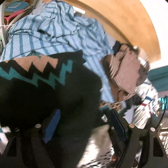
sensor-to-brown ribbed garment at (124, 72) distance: 45.1 cm
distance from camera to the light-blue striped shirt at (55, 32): 25.0 cm
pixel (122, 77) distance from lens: 44.4 cm
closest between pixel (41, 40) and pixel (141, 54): pixel (41, 40)
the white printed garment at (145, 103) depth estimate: 60.5 cm
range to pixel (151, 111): 58.7 cm
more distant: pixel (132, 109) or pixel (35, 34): pixel (132, 109)
